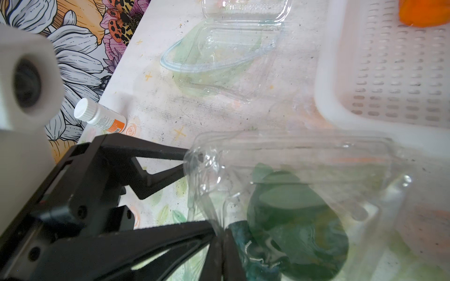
**Does the bottle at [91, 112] appear to the left or to the right of the container at [221, 60] in the frame?
A. right
B. left**
B

**Is the bottle less than 5 centimeters wide from edge to edge?
A. No
B. Yes**
B

**As the frame is displayed, does the container at [221, 60] sit down or up from the bottle?
A. down
B. up**
B

